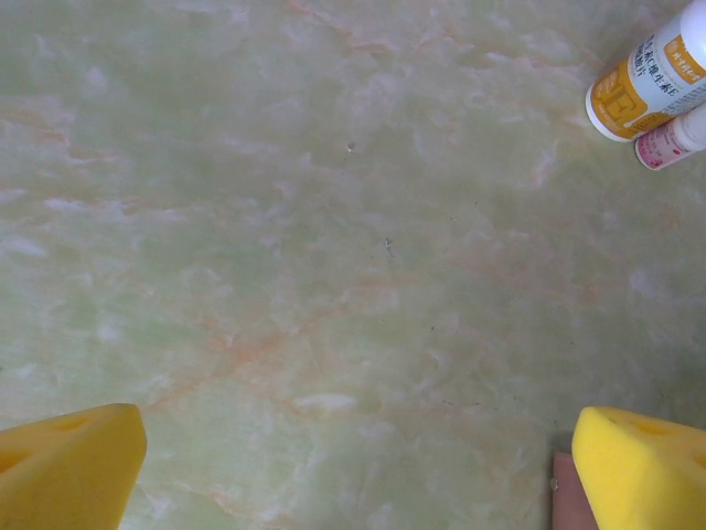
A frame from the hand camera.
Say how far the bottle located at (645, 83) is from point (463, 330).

0.186 m

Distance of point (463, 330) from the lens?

0.244 m

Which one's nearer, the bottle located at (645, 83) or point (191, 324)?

Point (191, 324)

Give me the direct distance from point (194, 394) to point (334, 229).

0.109 m

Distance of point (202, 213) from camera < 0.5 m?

Yes

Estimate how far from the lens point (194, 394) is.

0.204 m

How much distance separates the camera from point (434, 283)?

0.246 m

